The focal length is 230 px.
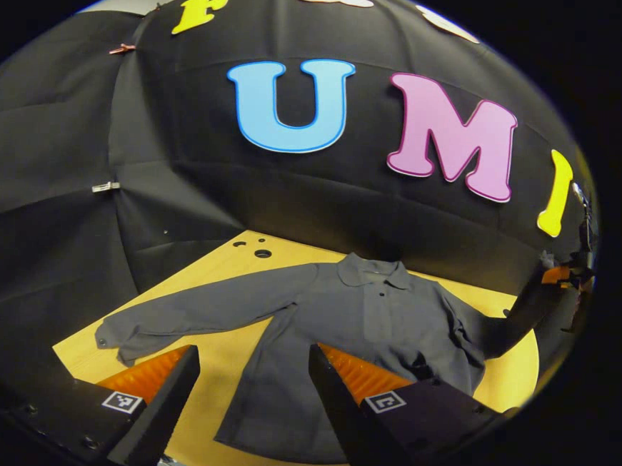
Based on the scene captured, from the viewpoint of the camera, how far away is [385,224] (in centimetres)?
61.6

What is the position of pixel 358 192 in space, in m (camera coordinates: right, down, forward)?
(0.127, -0.120, 0.586)

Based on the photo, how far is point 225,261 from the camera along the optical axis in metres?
0.63

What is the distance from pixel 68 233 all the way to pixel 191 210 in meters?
0.46

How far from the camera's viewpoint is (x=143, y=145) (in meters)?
0.59

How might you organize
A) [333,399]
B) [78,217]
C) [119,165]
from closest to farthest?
[333,399] → [78,217] → [119,165]

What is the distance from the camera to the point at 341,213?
0.64 meters

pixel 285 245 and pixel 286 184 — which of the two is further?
pixel 285 245

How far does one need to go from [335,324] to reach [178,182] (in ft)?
2.37

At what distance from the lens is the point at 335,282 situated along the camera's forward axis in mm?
560

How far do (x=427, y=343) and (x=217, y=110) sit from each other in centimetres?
82.7

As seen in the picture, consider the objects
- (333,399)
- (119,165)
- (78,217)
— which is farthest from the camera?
(119,165)

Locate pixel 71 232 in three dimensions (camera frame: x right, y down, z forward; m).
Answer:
(-0.745, -0.021, 0.422)

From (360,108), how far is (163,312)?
0.67m

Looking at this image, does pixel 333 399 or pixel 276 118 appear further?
pixel 276 118

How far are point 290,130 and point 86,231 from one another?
2.415ft

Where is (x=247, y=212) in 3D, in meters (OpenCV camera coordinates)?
(-0.209, -0.080, 0.738)

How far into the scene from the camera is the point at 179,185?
0.70m

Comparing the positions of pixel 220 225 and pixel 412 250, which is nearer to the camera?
pixel 412 250

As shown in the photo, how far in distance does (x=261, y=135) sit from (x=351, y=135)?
237 millimetres

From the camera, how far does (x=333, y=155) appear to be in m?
0.55

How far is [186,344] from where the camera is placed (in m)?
0.31

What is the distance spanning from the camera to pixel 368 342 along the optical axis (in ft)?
1.15
